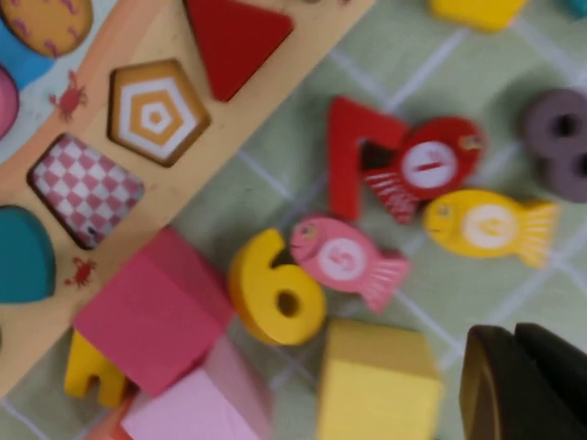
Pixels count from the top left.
What would a ruler say the pink fish at 331,249 is, lengthwise?
(A) 4 cm
(B) 2 cm

A

width of the pink fish at 331,249?

2 cm.

Find the distance between the magenta block at 163,309 and the teal heart at 27,257.
(A) 16 cm
(B) 6 cm
(C) 10 cm
(D) 26 cm

B

Is the magenta block at 163,309 small enough across to fit a 9 cm opening?
(A) Yes
(B) No

A

